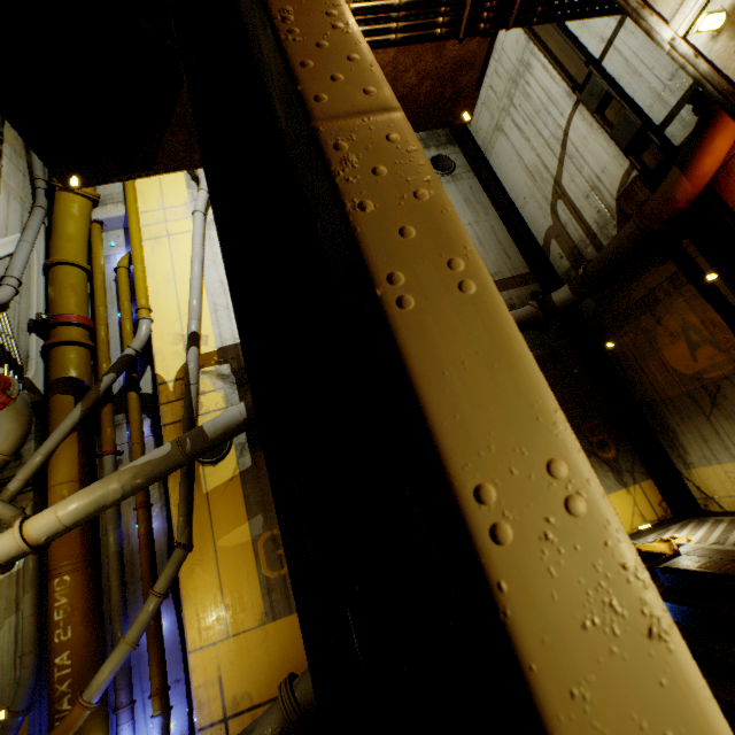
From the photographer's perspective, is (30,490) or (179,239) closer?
(30,490)

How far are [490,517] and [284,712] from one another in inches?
247

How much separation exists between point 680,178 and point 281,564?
28.9 feet

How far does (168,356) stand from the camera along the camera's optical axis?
8164mm

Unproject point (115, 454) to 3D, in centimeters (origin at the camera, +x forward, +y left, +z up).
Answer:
(743, 510, -175)

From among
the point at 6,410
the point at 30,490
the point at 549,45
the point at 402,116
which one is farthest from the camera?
the point at 549,45

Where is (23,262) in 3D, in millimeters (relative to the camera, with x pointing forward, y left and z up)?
(7730, 7235, 2210)

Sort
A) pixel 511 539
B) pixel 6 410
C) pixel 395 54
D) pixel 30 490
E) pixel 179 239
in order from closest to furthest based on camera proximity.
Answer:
pixel 511 539
pixel 395 54
pixel 6 410
pixel 30 490
pixel 179 239

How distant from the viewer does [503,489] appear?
0.60m

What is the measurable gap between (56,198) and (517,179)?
37.6 feet

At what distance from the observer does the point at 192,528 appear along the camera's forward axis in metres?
6.60

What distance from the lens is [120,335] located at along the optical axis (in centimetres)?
878

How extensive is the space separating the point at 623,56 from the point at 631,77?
39 centimetres

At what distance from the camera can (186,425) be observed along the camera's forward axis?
714 centimetres

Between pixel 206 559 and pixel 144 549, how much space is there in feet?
3.83

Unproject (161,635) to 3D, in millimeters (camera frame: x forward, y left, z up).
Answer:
(6316, 3543, -4609)

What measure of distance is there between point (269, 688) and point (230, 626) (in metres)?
1.14

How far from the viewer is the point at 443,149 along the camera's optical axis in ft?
36.8

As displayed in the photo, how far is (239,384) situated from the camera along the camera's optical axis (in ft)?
26.2

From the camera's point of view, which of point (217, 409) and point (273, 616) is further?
point (217, 409)

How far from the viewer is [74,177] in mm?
4797

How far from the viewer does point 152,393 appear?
828cm

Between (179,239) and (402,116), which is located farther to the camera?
(179,239)
